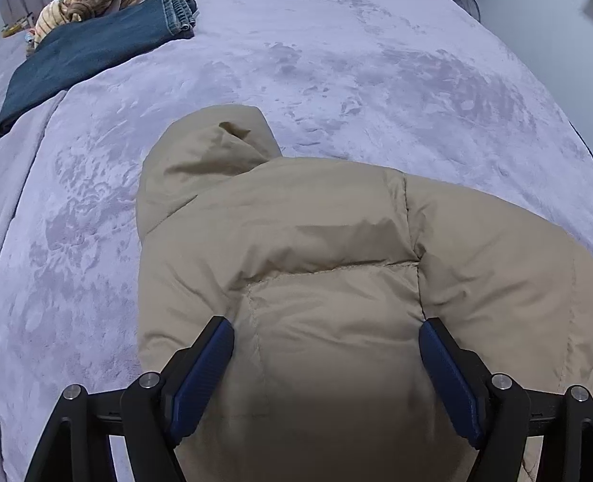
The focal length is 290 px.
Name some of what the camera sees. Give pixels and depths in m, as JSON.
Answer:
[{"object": "lilac blanket", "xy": [371, 51], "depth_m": 0.401}, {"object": "hood", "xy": [209, 156], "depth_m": 0.180}, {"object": "beige puffer jacket", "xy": [333, 251], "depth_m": 0.134}]

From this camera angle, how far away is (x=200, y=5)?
49.4 cm

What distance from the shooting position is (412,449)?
96 millimetres

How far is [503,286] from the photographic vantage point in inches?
4.27

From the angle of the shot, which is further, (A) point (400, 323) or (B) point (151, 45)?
(B) point (151, 45)

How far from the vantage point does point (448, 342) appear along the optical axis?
0.304ft

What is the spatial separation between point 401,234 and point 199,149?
135 millimetres

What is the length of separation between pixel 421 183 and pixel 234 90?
298mm

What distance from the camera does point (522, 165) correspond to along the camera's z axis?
30.5cm

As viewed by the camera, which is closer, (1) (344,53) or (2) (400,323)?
(2) (400,323)

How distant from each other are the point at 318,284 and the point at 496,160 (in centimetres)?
33.0

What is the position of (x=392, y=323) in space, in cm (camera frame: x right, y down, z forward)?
(4.1, 3.5, 11.8)

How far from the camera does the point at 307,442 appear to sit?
10.3 cm

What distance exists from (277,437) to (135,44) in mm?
609

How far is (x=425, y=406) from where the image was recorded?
0.332ft

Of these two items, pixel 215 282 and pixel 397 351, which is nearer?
pixel 397 351

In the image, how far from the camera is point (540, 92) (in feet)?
1.238

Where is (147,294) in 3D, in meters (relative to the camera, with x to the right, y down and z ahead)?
(-0.084, 0.030, 0.149)
